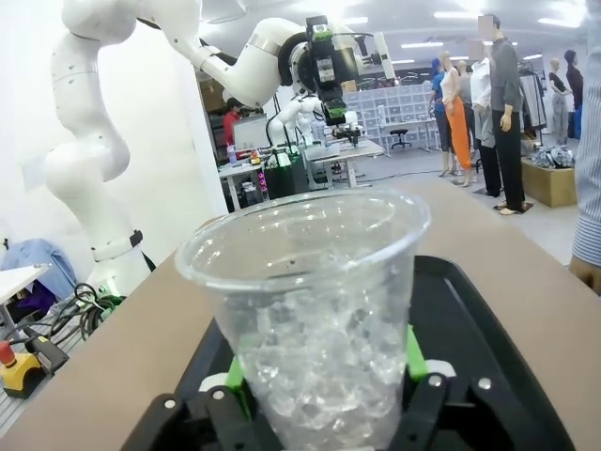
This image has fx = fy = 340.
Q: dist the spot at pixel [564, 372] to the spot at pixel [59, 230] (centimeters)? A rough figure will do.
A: about 261 centimeters
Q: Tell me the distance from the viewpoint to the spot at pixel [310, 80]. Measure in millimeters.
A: about 504 millimeters
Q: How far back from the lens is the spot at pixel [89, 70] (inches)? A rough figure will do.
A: about 23 inches
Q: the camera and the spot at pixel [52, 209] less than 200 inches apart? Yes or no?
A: yes
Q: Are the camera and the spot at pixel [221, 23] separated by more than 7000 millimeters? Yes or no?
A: no
